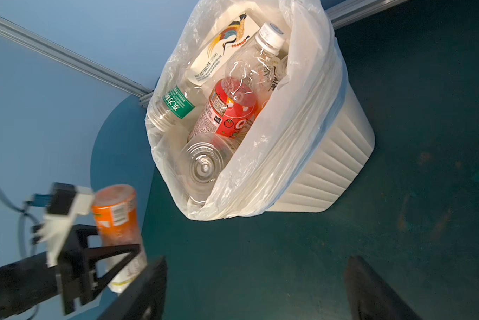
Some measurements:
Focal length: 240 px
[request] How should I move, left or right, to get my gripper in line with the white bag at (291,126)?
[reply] right
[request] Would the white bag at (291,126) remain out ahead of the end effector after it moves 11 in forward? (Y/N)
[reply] N
